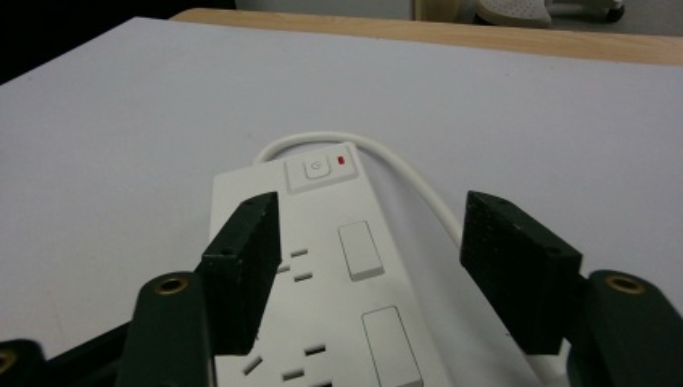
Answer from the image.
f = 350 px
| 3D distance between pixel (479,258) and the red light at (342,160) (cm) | 11 |
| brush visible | false |
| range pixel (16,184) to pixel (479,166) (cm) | 34 |
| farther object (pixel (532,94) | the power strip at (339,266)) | pixel (532,94) |
